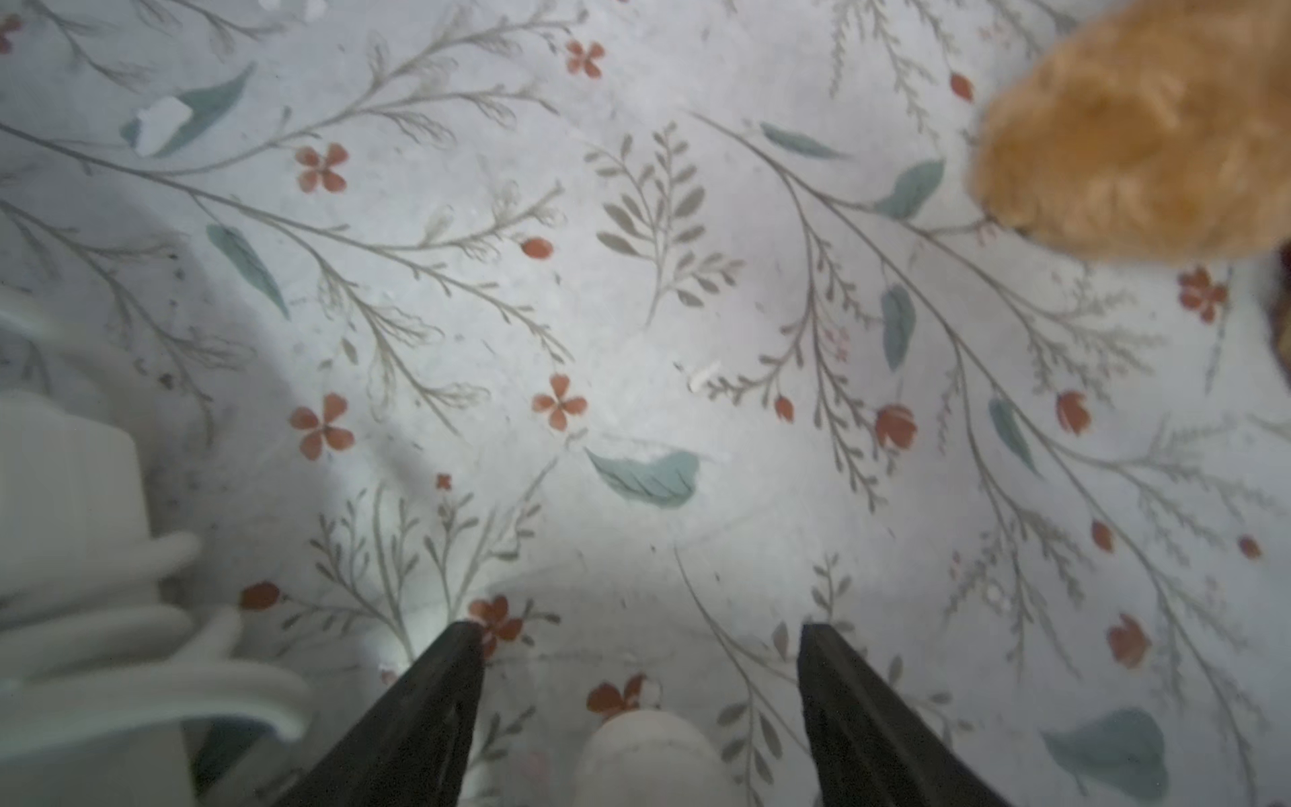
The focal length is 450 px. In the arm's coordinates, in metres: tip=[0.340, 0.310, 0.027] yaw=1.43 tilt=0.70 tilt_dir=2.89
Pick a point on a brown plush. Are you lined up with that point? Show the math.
Brown plush: at (1136, 144)
Spot straight below the gripper: (638, 637)
Gap right in the picture ≈ 0.106 m
Gap up in the picture ≈ 0.103 m
Picture right, in the arm's axes = (cos(yaw), sin(yaw)) = (cos(1.43), sin(1.43)) = (0.140, 0.990)
Picture up, in the arm's axes = (-sin(yaw), cos(yaw)) = (-0.990, 0.140)
Move = gap right * picture right + gap up * picture up = 0.106 * (0.140, 0.990) + 0.103 * (-0.990, 0.140) = (-0.087, 0.119) m
New position = tip + move = (0.340, 0.310) + (-0.087, 0.119) = (0.253, 0.429) m
Length of the move = sqrt((-0.087)^2 + 0.119^2) = 0.147 m
Lined up (within 0.02 m)? 0.147 >= 0.02, so no
